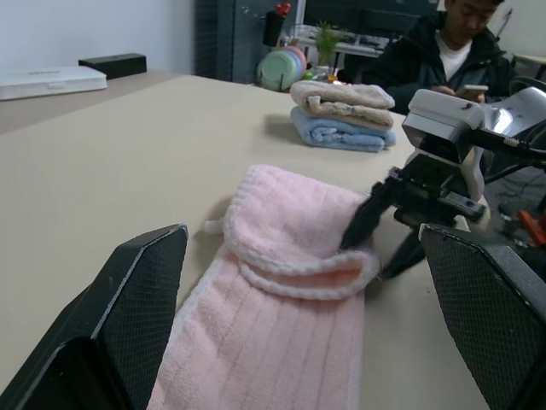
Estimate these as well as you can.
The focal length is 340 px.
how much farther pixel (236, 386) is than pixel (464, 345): 10.7 cm
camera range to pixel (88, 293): 6.4 cm
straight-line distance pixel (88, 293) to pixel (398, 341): 21.4 cm
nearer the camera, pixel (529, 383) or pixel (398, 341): Pixel (529, 383)
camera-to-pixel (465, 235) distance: 8.3 cm
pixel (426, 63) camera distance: 123.2 cm
